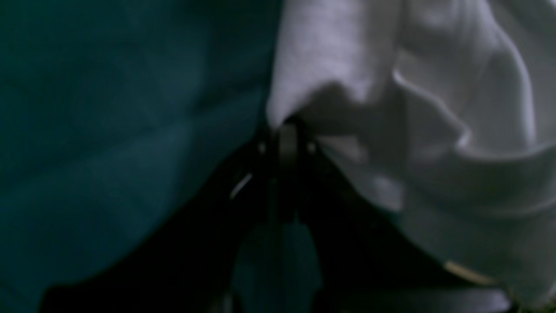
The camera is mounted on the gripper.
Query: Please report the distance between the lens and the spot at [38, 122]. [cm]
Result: It's roughly 10.0 cm from the lens.
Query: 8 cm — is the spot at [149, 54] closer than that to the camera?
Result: No.
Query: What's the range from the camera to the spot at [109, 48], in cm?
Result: 10.6 cm or so.
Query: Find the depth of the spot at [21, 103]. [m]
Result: 0.098 m.
